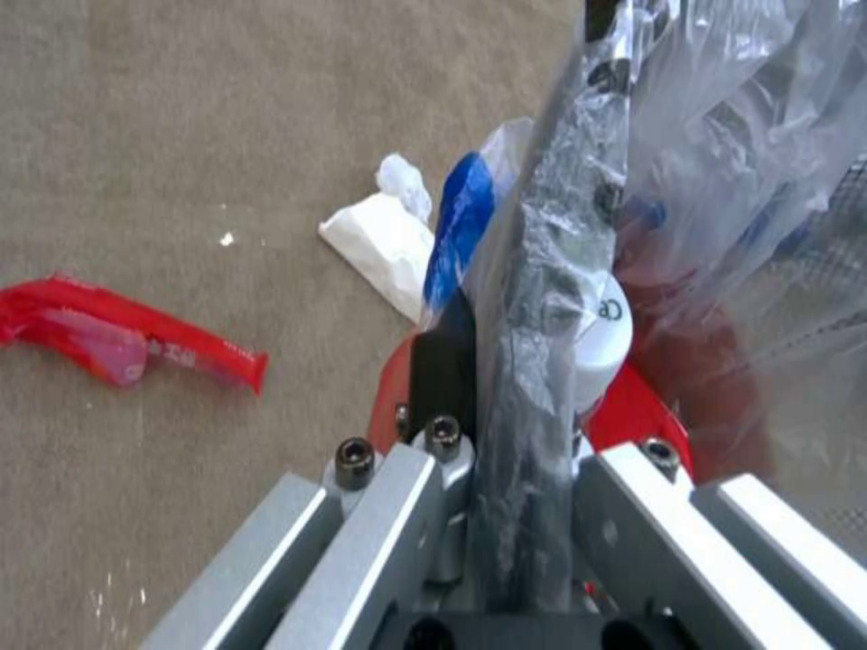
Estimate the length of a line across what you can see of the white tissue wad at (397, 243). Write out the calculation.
Real size: about 9.9 cm
Edge pixels: (365, 277), (419, 221)
Size in pixels = sqrt((419 - 365)^2 + (277 - 221)^2) = 78 px
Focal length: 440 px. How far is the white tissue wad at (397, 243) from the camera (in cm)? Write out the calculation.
Distance from the camera = focal length * real size / size in pixels = 440 * 9.9 / 78 = 55.8 cm
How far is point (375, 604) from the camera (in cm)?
6.7
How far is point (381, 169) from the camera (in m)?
0.605
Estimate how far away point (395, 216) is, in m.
0.573
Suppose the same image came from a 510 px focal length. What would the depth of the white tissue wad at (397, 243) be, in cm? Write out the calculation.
Distance from the camera = focal length * real size / size in pixels = 510 * 9.9 / 78 = 64.7 cm
